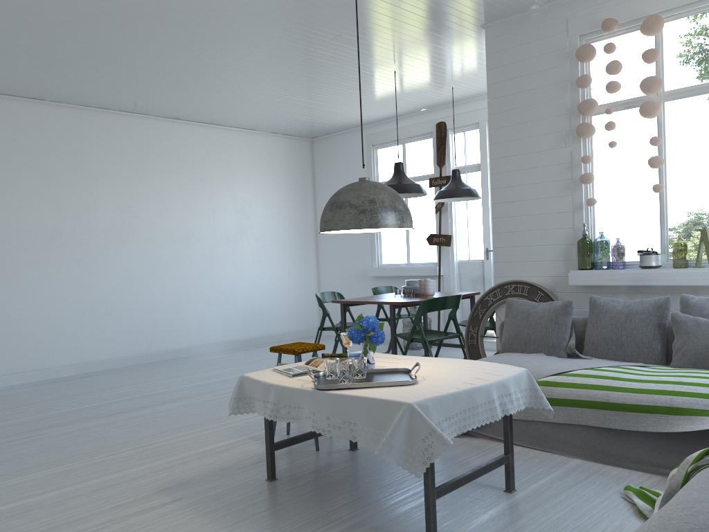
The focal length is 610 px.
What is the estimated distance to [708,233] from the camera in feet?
15.7

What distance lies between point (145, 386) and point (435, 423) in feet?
16.9

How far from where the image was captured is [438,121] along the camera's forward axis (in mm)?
9422

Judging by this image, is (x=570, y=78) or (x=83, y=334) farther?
(x=83, y=334)

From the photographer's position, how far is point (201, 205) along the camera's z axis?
9.78 m

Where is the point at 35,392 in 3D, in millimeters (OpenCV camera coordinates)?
(-3765, 1360, 7249)

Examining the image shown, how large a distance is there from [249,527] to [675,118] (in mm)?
4485

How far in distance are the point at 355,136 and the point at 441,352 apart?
4.16 meters

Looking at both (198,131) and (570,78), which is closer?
(570,78)

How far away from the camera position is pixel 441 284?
958 cm

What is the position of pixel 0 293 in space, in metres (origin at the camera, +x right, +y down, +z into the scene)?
(-4.45, 0.20, 7.72)

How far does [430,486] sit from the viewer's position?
3.06 m

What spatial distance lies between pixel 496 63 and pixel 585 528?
4.49 metres

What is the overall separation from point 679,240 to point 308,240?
6.51m

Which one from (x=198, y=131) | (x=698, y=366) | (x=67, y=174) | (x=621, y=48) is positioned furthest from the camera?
(x=198, y=131)

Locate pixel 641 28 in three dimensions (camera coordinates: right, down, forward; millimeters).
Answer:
(2325, -2012, 4974)

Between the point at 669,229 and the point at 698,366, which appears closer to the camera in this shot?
the point at 698,366

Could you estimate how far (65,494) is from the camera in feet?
12.8

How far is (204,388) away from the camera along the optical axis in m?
7.02

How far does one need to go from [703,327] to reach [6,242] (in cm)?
772

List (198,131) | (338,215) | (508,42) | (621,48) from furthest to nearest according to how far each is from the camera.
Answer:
(198,131) → (508,42) → (621,48) → (338,215)

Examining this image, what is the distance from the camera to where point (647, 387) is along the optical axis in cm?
398

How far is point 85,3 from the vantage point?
520 centimetres
